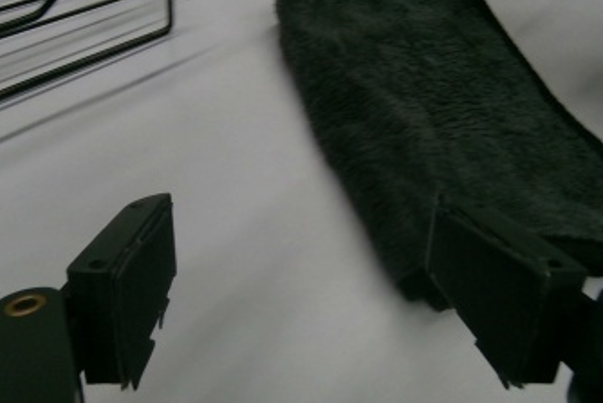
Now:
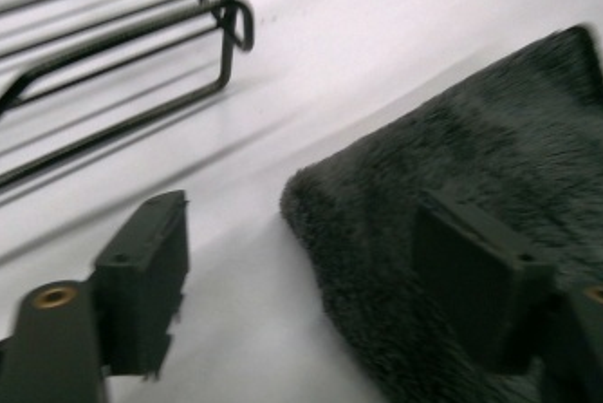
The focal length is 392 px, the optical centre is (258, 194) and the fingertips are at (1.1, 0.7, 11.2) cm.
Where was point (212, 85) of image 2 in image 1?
[161, 30]
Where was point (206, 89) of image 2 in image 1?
[157, 32]
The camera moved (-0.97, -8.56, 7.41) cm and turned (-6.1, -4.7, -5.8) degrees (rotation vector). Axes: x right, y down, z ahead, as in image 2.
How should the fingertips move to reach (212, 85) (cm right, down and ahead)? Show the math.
Same point in image 1: (161, 30)
Lens distortion: small
Without the rotation = (161, 30) rotated by (6.1, 4.7, 5.8) degrees = (210, -26)
Shift in y = -26 - 85 = -111 px
Pixels from centre = -26 - 194 = -220 px
Depth = (focal length × move down - pixels from centre × move ahead) / shift = (392 × (-8.56) - (-220) × 7.41) / (-111) = (-3355.52 - (-1630.2)) / (-111) = -1725.32 / (-111) = 15.5 cm
Right of the camera = (x - centre x) × depth / focal length = (212 - 258) × 15.5 / 392 = -1.8 cm
Down from the camera = (y - centre y) × depth / focal length = (85 - 194) × 15.5 / 392 = -4.3 cm
From the fingertips = (right, down, depth) - fingertips = (-1.8, -4.3, 15.5) - (1.1, 0.7, 11.2) = (-2.9, -5.0, 4.3) cm
Would closing now pinch that exact spot? no
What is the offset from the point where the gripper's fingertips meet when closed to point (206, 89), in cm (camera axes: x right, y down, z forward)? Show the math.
Same point in image 1: (157, 32)
Lens distortion: small
Without the rotation = (157, 32) rotated by (6.1, 4.7, 5.8) degrees = (206, -24)
Shift in y = -24 - 89 = -113 px
Pixels from centre = -24 - 194 = -218 px
Depth = (focal length × move down - pixels from centre × move ahead) / shift = (392 × (-8.56) - (-218) × 7.41) / (-113) = (-3355.52 - (-1615.38)) / (-113) = -1740.14 / (-113) = 15.4 cm
Right of the camera = (x - centre x) × depth / focal length = (206 - 258) × 15.4 / 392 = -2.0 cm
Down from the camera = (y - centre y) × depth / focal length = (89 - 194) × 15.4 / 392 = -4.1 cm
From the fingertips = (right, down, depth) - fingertips = (-2.0, -4.1, 15.4) - (1.1, 0.7, 11.2) = (-3.1, -4.8, 4.2) cm
Would closing now pinch that exact spot? no
